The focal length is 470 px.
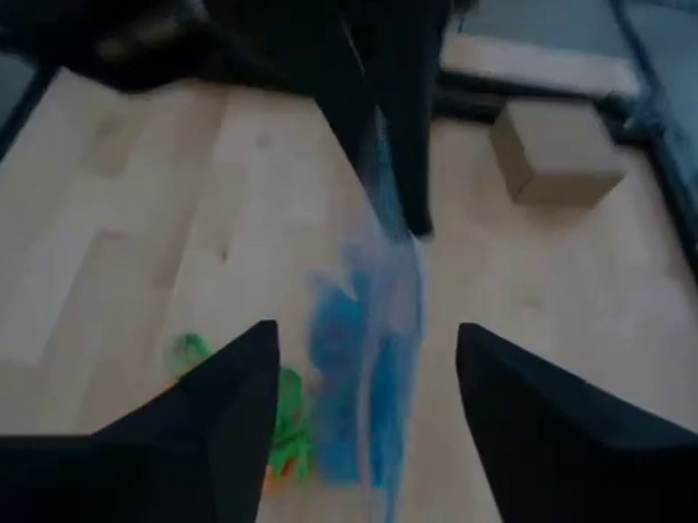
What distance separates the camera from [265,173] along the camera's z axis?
19.61 inches

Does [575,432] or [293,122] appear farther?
[293,122]

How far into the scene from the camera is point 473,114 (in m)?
0.590

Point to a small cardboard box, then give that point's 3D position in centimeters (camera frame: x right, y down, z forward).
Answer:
[553,153], at (21.5, -11.5, 51.0)

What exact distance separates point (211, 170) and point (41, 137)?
0.186 m

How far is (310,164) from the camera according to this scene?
51.6 centimetres

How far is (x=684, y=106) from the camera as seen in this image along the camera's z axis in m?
2.158

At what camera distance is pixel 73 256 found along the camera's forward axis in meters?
0.409

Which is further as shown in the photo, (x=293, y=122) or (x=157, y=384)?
(x=293, y=122)

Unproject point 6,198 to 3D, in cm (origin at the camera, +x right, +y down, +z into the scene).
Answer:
(-33.1, -6.1, 43.1)

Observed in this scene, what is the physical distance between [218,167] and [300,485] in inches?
12.66

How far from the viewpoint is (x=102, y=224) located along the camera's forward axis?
17.00 inches

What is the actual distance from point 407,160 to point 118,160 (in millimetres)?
441

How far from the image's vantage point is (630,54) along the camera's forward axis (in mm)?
2355

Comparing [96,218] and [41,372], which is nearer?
[41,372]

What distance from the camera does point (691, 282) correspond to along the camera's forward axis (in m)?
0.513

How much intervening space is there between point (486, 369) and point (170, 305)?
0.360m

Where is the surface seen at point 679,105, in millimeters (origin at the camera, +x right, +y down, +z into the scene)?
(1461, -693, 2162)
